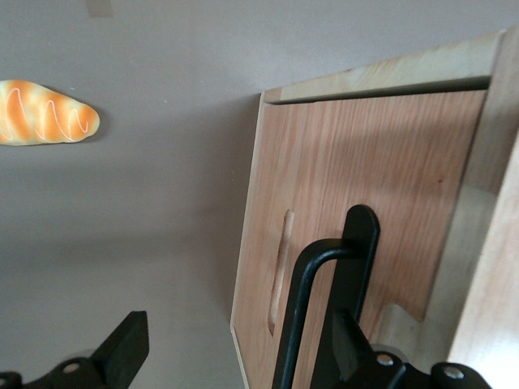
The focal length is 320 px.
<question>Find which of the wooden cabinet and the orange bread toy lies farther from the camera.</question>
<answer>The orange bread toy</answer>
